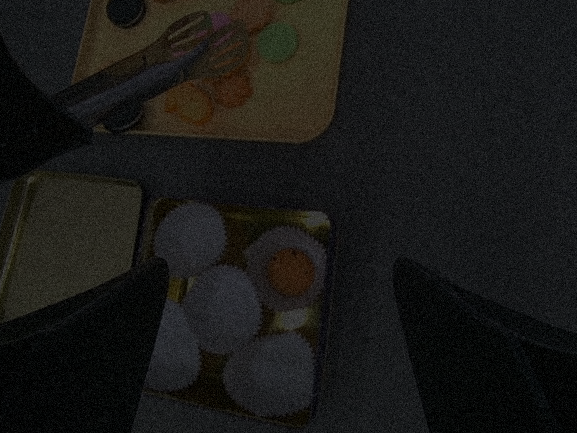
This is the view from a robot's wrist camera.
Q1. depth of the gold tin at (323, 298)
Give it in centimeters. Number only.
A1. 29.9

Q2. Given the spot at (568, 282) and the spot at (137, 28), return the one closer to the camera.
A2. spot at (568, 282)

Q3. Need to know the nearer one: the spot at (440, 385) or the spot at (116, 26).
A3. spot at (440, 385)

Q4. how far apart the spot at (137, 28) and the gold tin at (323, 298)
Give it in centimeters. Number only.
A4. 37.4

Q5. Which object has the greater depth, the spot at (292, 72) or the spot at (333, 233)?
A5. spot at (292, 72)

